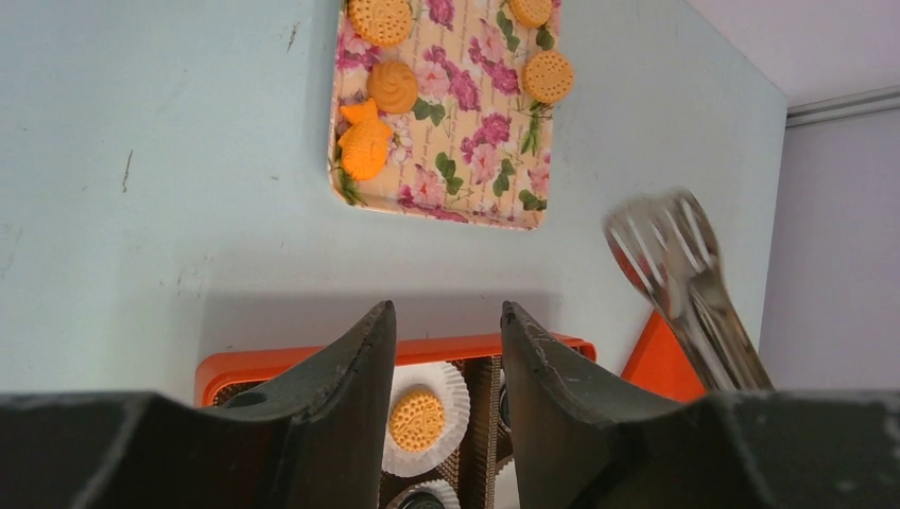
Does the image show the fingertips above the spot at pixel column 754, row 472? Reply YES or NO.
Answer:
YES
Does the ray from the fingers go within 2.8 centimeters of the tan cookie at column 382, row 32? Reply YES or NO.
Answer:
NO
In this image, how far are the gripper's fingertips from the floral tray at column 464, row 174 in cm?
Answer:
26.4
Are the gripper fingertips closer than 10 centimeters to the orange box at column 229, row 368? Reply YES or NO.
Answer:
NO
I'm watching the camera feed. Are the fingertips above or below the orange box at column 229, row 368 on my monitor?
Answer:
above
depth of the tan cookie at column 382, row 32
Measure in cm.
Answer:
33.9
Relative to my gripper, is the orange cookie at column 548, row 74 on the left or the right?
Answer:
right
